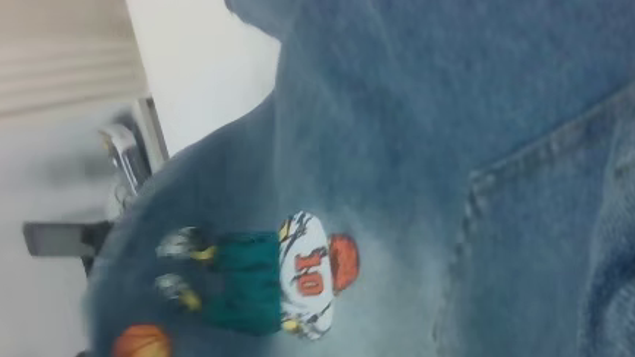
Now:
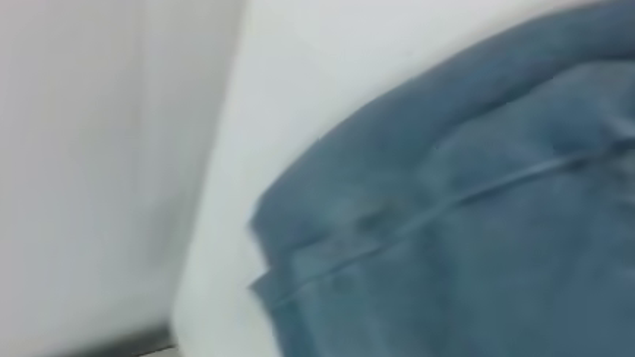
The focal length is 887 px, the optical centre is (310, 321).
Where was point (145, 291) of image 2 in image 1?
out of view
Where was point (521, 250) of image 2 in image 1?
out of view
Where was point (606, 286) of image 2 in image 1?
out of view
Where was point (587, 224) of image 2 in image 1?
out of view
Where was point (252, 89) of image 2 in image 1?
out of view
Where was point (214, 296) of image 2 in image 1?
out of view
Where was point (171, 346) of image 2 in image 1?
out of view
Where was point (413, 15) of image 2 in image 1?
out of view
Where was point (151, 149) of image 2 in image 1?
out of view
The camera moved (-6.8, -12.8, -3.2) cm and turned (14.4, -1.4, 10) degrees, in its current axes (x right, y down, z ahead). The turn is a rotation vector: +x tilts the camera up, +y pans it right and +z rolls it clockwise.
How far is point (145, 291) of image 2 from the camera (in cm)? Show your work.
Match in image 1: out of view, so can't triangulate
Depth ~ 89.8 cm
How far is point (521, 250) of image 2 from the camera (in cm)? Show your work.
Match in image 1: out of view, so can't triangulate
Depth ~ 32.7 cm
